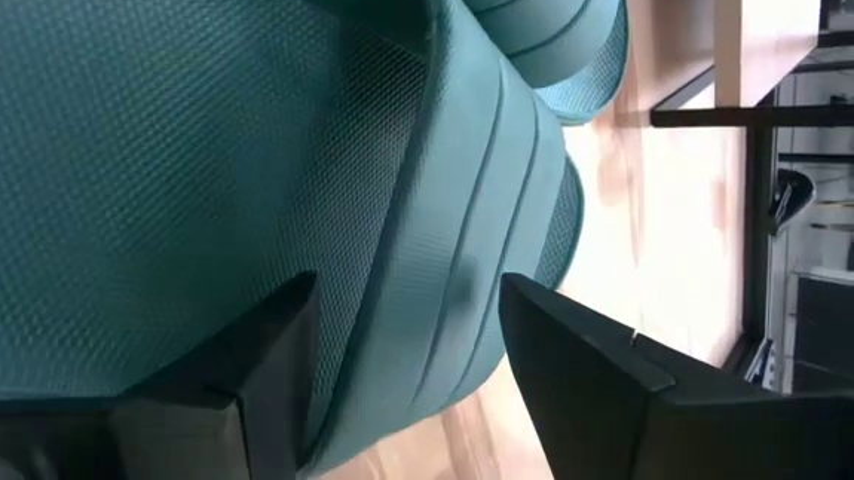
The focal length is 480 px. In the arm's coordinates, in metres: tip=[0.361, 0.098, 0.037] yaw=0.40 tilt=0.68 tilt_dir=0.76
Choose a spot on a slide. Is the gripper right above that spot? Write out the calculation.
Slide: pixel (461, 287)
Going straight down, the gripper lands at: (423, 289)
Error right in the picture ≈ 0.007 m
Error up in the picture ≈ 0.000 m
Picture right, in the arm's axes = (cos(yaw), sin(yaw)) = (cos(0.40), sin(0.40)) = (0.921, 0.389)
Picture up, in the arm's axes = (-sin(yaw), cos(yaw)) = (-0.389, 0.921)
Move = error right × picture right + error up × picture up = 0.007 × (0.921, 0.389) + 0.000 × (-0.389, 0.921) = (0.006, 0.003) m
New position = tip + move = (0.361, 0.098) + (0.006, 0.003) = (0.367, 0.101) m
Length of the move = √(0.006² + 0.003²) = 0.007 m
Lined up (within 0.02 m)? 0.007 < 0.02, so yes
